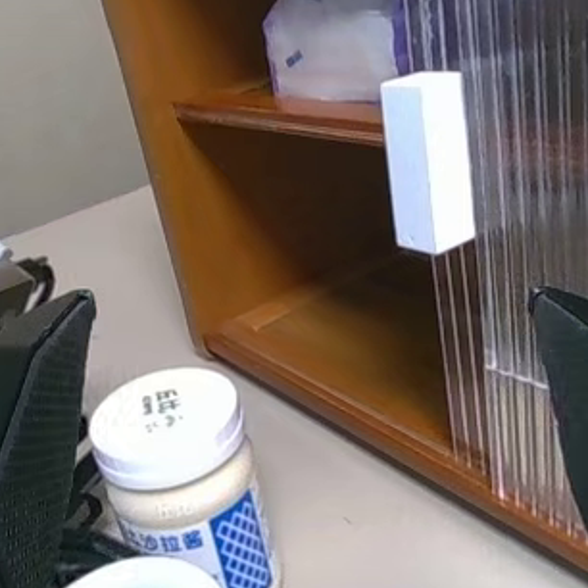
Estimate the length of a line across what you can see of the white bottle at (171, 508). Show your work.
Physical size ≈ 5.0 cm
Edges: (119, 522), (255, 487)
Size in pixels = √((255 − 119)² + (522 − 487)²) = 140 px
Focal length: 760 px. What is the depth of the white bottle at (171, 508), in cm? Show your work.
Distance = focal length × physical size ÷ size in pixels = 760 × 5.0 ÷ 140 = 27.1 cm
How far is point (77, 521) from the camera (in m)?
0.329
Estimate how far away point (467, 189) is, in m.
0.252
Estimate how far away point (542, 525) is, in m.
0.284
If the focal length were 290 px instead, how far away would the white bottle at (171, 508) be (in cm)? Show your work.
Distance = focal length × physical size ÷ size in pixels = 290 × 5.0 ÷ 140 = 10.4 cm
